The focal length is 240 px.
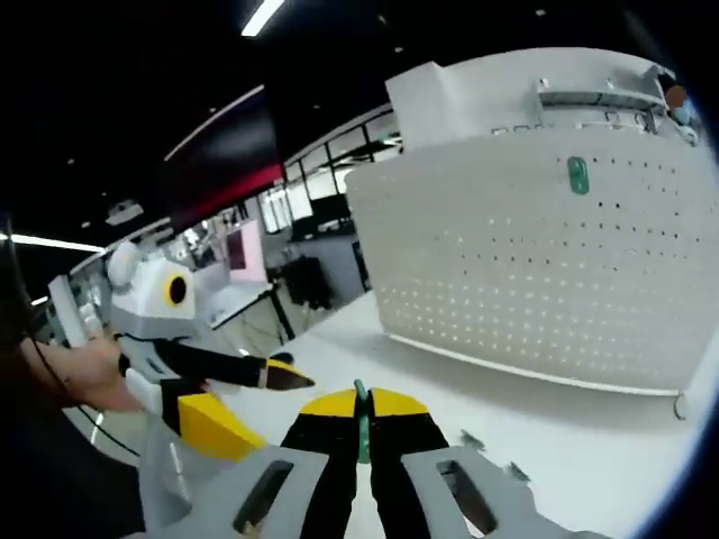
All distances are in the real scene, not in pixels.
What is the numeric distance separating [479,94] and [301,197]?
4.503m

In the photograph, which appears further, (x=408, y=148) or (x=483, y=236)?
(x=408, y=148)

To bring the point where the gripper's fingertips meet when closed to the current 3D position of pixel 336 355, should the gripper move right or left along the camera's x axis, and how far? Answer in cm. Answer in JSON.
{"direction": "left", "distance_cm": 7.4}

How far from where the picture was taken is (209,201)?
2.191 feet

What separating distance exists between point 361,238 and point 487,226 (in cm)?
25.5

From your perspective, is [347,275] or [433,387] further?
[347,275]

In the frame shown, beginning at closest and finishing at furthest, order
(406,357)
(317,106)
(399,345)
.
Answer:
(406,357), (399,345), (317,106)

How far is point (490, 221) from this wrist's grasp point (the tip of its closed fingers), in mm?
255

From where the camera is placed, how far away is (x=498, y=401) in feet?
0.952

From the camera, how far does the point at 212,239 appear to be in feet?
13.581

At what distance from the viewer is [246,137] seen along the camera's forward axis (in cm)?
56.5

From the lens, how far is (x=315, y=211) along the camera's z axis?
2963 mm

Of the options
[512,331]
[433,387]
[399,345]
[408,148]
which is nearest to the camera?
[512,331]

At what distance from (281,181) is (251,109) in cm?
27.5

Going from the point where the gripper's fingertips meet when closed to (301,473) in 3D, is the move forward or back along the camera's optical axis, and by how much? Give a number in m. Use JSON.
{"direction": "back", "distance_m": 0.082}

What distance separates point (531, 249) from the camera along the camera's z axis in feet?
0.822

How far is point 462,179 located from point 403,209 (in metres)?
0.115

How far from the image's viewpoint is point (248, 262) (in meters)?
0.809

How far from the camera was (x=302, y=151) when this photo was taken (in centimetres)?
466.1

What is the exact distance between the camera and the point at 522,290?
0.918ft

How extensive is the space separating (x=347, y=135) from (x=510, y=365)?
461.6 cm

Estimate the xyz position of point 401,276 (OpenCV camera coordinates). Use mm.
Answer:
(70, -3, 440)

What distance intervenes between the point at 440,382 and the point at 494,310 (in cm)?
15.5

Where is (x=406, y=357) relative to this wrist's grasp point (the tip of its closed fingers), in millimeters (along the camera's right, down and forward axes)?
(75, 106, 333)

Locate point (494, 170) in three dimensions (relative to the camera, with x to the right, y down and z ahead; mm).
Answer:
(165, -136, 245)

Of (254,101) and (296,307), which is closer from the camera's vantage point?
(254,101)

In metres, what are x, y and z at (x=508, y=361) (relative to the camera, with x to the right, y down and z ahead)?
(0.246, 0.141, 0.335)
